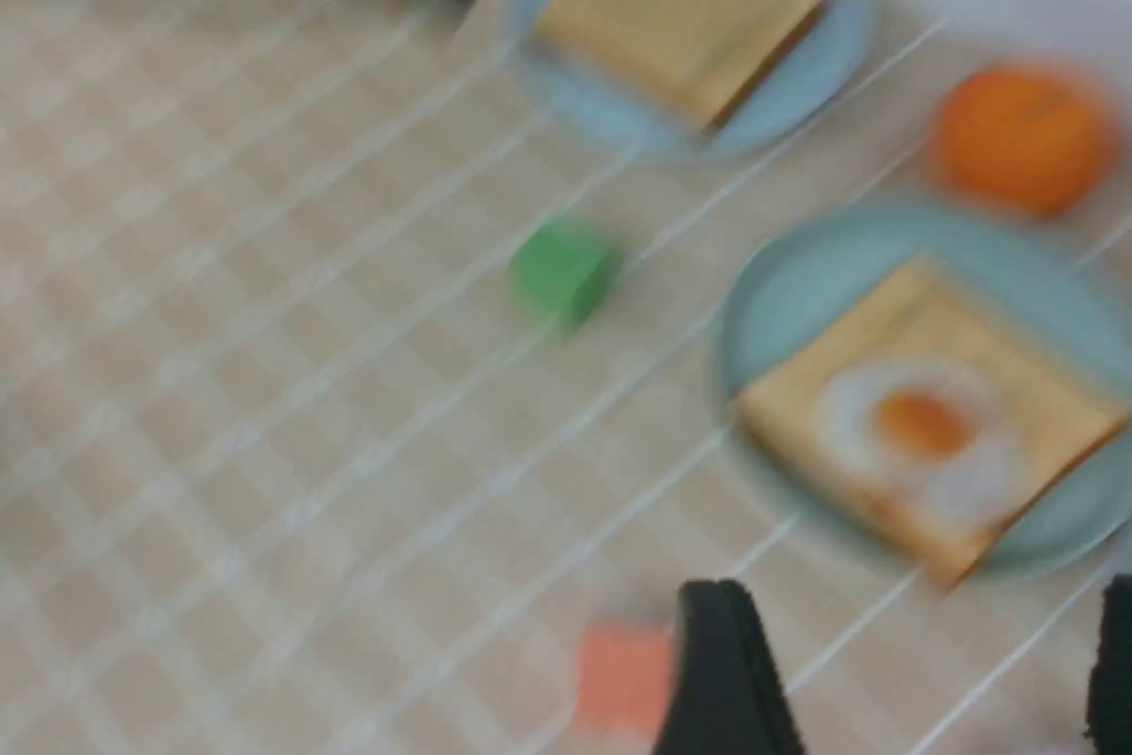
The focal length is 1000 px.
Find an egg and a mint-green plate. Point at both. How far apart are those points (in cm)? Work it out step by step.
Egg: at (918, 437), depth ≈ 40.9 cm
Mint-green plate: at (830, 257), depth ≈ 47.9 cm
Gap in the image plane ≈ 8.6 cm
Depth gap = 47.9 - 40.9 = 7.0 cm
Straight-line distance = sqrt(gap in the image plane^2 + depth gap^2) = sqrt(8.6^2 + 7.0^2) = 11.1 cm
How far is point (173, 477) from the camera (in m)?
0.452
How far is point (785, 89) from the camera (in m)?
0.521
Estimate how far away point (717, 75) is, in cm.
50.9
